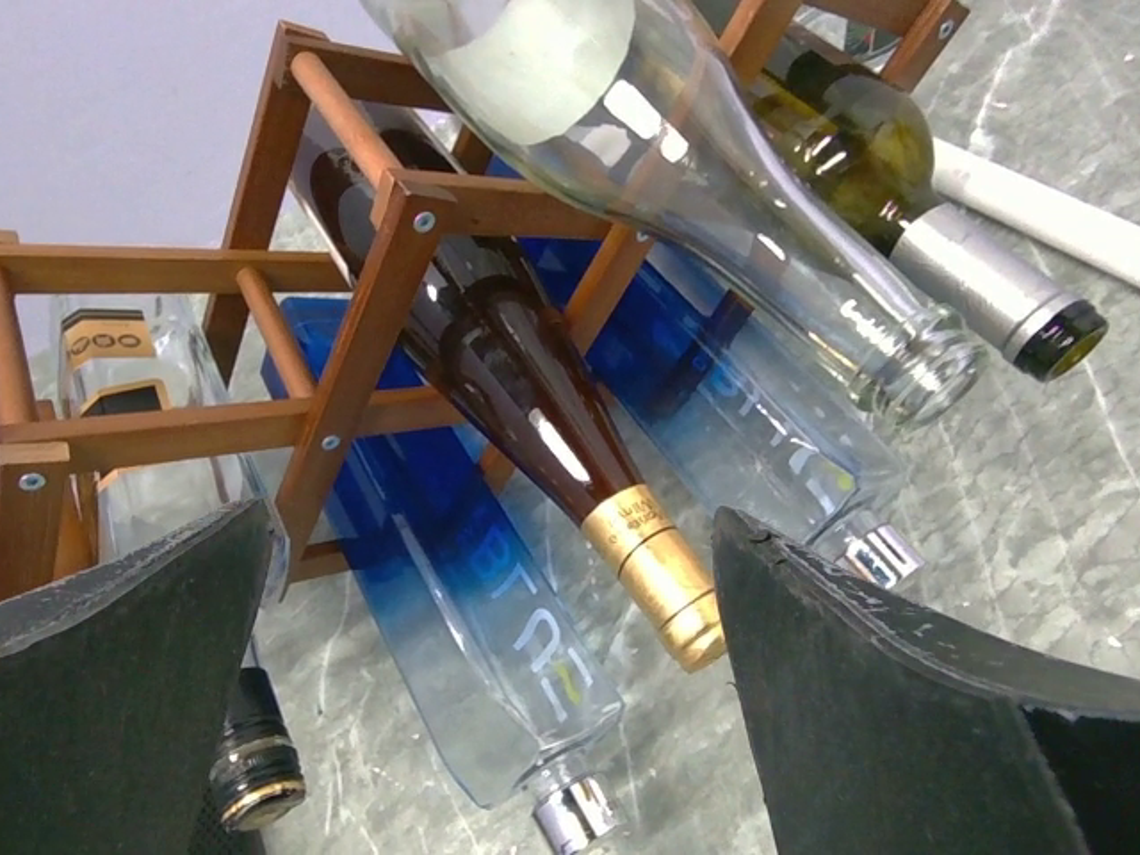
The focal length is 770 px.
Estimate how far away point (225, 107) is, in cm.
55.1
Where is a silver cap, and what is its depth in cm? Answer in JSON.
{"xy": [570, 814], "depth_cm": 29.1}
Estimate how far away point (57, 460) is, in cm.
25.0
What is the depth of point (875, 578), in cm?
29.5
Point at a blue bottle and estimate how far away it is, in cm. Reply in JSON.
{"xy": [513, 693], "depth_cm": 30.0}
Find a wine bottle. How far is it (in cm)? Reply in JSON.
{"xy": [487, 346], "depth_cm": 30.9}
